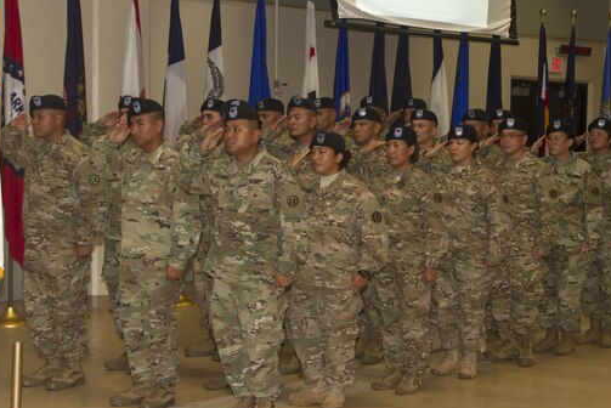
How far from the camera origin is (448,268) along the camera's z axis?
704 cm

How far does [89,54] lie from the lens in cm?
941

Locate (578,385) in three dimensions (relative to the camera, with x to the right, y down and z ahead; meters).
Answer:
(1.59, 1.06, 6.86)

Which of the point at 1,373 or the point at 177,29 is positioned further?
the point at 177,29

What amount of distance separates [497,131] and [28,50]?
3.84 metres

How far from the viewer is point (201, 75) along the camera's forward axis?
10481 mm

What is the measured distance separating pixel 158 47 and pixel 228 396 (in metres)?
4.46

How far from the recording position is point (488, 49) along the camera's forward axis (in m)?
13.7

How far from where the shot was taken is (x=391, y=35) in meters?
12.4

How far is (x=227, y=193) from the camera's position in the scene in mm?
5745

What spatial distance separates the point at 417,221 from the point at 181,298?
3.76 metres

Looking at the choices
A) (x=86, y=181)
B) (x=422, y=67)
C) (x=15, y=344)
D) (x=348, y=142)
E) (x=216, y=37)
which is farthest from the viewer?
(x=422, y=67)

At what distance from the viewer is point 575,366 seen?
7469 mm

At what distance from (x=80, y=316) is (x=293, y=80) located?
16.7 ft

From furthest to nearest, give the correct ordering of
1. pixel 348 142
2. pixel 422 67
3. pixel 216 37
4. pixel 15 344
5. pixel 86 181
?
1. pixel 422 67
2. pixel 216 37
3. pixel 348 142
4. pixel 86 181
5. pixel 15 344

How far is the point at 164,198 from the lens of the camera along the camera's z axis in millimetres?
6099

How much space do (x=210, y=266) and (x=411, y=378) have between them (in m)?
1.49

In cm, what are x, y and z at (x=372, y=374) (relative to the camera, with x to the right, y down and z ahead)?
(40, 103, 715)

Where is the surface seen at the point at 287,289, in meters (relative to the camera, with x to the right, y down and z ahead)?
(-0.09, 0.45, 6.20)

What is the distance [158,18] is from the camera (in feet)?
33.4

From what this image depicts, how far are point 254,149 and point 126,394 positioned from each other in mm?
1482

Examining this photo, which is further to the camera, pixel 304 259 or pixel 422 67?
pixel 422 67

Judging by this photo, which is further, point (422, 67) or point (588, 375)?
point (422, 67)
